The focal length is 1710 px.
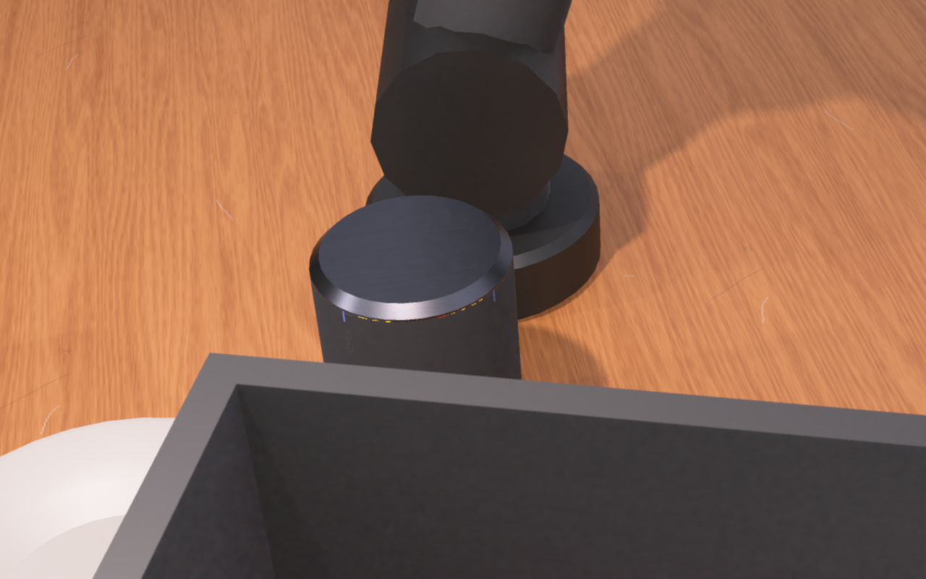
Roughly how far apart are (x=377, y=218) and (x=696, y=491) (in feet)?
0.903

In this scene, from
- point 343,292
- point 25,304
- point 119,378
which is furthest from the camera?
point 25,304

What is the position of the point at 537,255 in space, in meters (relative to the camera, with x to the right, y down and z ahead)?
(0.032, -0.014, 0.736)

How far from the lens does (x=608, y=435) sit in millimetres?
375

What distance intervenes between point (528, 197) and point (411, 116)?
62 millimetres

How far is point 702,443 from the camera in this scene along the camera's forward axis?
370mm

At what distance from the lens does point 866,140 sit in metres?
0.848

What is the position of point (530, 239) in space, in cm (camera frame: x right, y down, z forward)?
(2.9, -2.2, 74.2)

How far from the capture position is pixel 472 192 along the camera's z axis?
2.355ft

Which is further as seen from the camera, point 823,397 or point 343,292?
point 823,397

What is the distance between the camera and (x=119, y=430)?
2.244 ft

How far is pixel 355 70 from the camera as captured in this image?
94.0cm

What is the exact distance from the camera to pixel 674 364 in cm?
72.3

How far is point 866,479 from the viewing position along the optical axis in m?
0.366

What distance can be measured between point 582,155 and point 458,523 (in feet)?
1.552

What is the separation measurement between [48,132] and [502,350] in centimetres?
39.0

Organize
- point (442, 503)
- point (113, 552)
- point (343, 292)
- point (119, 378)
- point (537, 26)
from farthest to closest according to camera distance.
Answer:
point (119, 378)
point (537, 26)
point (343, 292)
point (442, 503)
point (113, 552)

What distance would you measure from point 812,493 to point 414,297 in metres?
0.242

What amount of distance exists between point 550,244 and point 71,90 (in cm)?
34.0

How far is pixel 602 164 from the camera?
848 mm

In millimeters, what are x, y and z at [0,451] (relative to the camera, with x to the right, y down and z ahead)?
(-192, 67, 710)

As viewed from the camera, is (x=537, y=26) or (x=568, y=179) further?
(x=568, y=179)

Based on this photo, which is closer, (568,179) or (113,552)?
(113,552)
